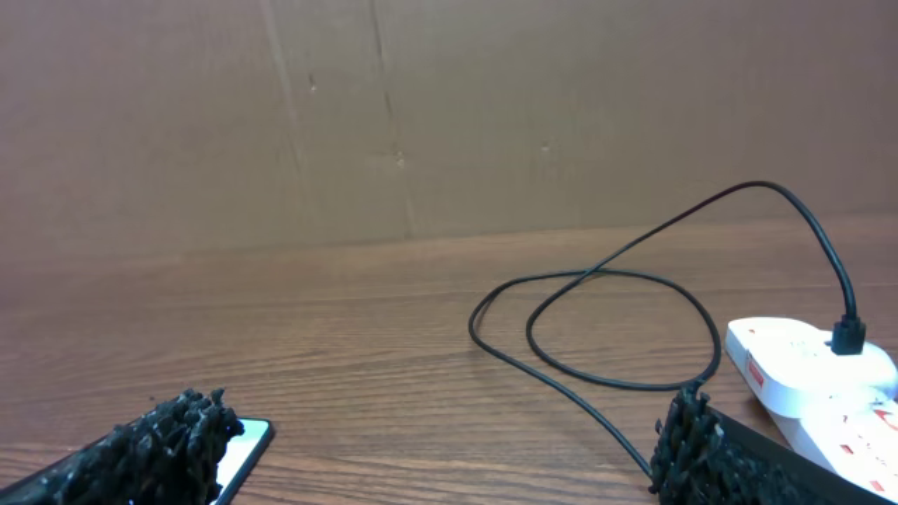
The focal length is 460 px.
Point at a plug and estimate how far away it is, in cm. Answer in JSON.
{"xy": [849, 330], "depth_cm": 26.0}
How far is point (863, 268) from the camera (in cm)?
44.4
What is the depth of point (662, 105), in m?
0.54
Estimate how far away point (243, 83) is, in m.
0.60
